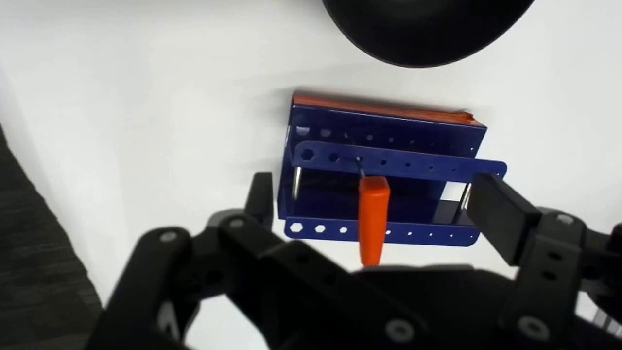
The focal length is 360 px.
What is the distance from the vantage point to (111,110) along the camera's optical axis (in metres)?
0.351

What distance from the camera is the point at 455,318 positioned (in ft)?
0.261

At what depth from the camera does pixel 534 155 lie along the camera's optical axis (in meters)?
0.411

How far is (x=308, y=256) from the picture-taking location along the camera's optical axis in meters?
0.089

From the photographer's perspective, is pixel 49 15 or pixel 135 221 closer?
pixel 49 15

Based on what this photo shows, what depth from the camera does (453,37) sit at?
0.300m

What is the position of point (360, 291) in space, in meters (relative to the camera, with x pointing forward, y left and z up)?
(0.077, -0.010, -0.025)

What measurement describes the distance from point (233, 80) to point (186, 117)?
0.062m

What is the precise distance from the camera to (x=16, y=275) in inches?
53.95

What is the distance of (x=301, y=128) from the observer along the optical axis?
339 mm

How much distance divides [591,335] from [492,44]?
13.67 inches

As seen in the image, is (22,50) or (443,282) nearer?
(443,282)

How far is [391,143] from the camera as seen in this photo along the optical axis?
363 mm

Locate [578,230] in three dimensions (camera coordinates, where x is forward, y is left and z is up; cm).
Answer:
(10.6, -7.9, -1.6)

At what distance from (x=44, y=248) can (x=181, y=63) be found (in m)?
1.378

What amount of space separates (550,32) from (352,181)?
0.245 metres

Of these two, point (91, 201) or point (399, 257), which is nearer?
point (91, 201)

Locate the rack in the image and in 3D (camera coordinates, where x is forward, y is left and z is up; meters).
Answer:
(420, 171), at (0.324, -0.098, 0.005)
